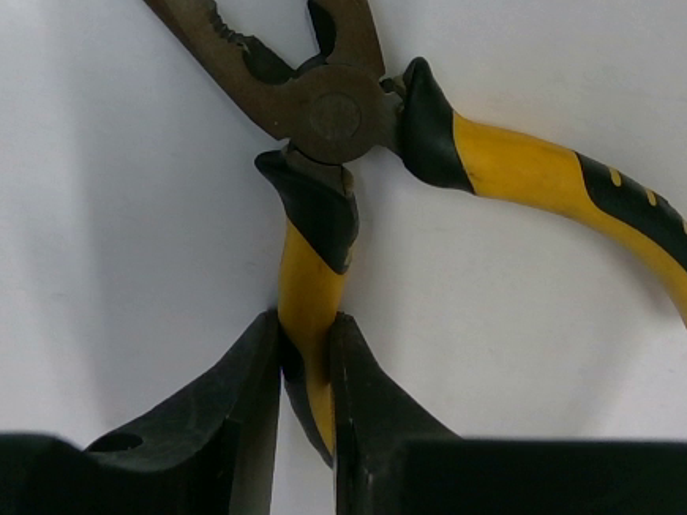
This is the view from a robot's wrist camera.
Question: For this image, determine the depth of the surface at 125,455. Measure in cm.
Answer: 6.7 cm from the camera.

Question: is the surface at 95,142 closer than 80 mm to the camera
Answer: No

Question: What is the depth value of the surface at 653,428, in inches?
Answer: That's 7.0 in.

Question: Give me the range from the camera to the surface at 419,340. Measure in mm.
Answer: Around 156 mm.

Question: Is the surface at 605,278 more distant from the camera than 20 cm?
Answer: No

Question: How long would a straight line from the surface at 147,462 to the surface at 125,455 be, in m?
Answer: Just about 0.006 m.

